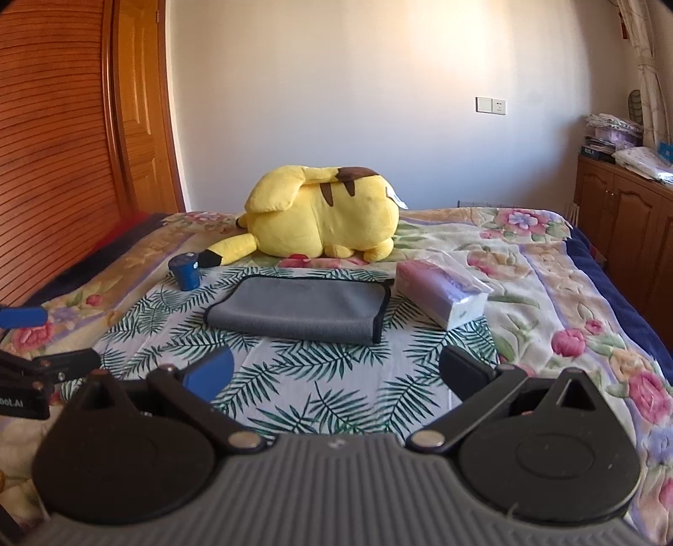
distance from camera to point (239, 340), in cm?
46.2
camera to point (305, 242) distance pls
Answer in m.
0.728
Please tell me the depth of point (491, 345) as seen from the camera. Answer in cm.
42.0
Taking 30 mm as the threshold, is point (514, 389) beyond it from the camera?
Yes.
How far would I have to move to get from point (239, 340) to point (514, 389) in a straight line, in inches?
17.5
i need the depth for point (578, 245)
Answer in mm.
722
